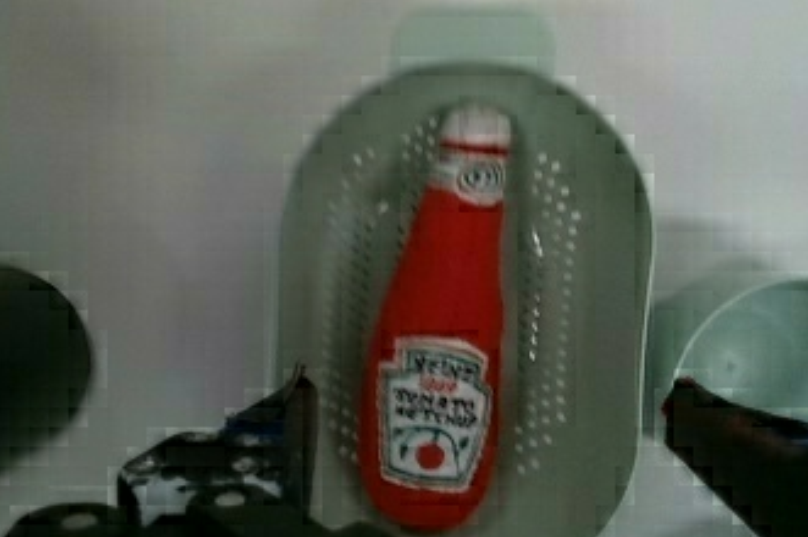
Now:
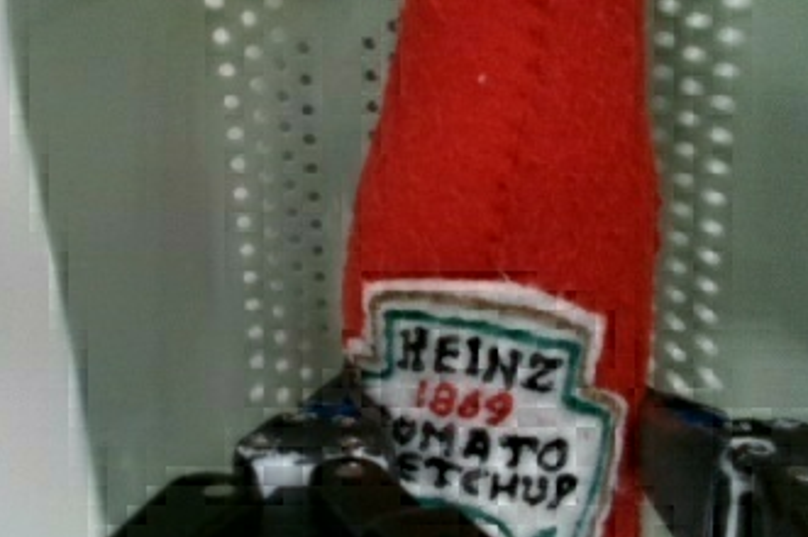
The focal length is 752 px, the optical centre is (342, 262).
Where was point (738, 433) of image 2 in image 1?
on the gripper
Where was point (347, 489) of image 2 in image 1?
on the gripper
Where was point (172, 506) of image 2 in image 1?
on the gripper
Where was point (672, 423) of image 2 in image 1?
on the gripper
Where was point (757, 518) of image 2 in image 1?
on the gripper
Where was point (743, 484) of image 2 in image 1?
on the gripper
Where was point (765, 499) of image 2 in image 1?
on the gripper
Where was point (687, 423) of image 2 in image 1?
on the gripper
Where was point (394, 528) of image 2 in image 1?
on the gripper
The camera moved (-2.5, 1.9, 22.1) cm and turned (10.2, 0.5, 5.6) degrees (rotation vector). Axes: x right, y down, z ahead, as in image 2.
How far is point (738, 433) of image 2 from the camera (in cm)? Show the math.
Match in image 1: it moves with the camera, so can't triangulate
Depth by eye ≈ 12.8 cm
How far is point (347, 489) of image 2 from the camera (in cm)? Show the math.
Match in image 1: it moves with the camera, so can't triangulate
Depth by eye ≈ 10.5 cm
